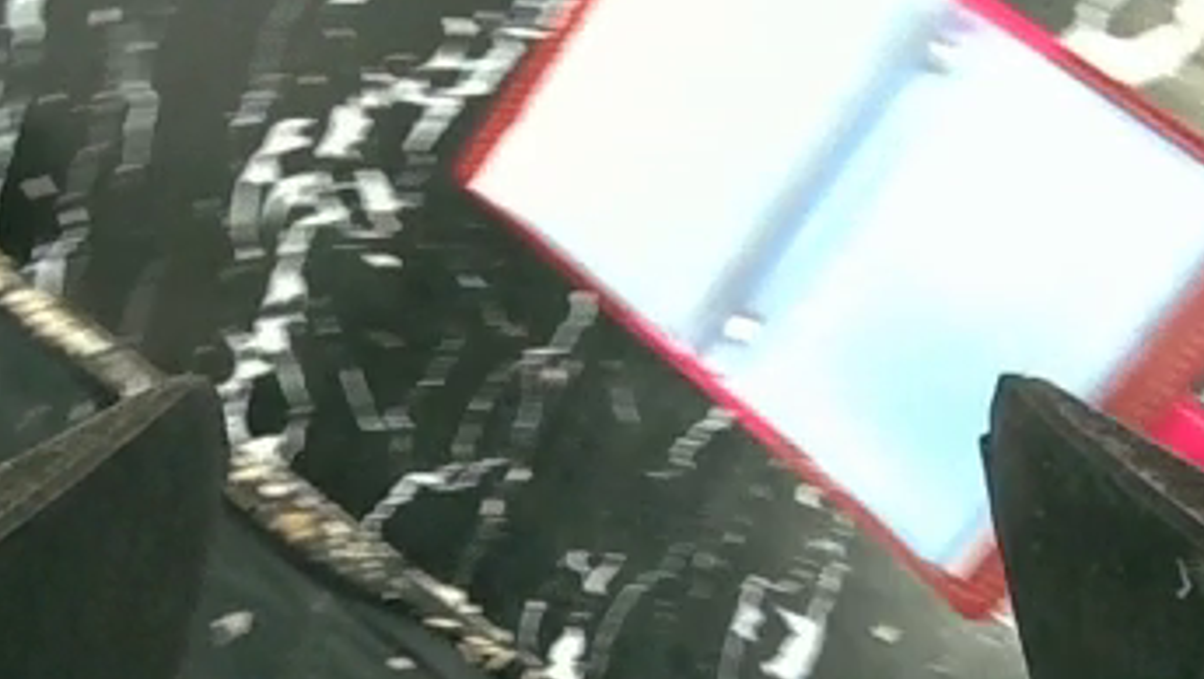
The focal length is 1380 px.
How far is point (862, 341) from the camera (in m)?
0.288
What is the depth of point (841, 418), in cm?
28.9
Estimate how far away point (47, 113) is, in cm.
40.3
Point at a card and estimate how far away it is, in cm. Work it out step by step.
Position in the image: (810, 159)
Edges: (564, 19), (1188, 446)
Apparent size = sqrt((1188 - 564)**2 + (446 - 19)**2) = 756 px
Physical size ~ 16.5 cm
Depth = focal length * physical size / apparent size = 1380 * 16.5 / 756 = 30.1 cm
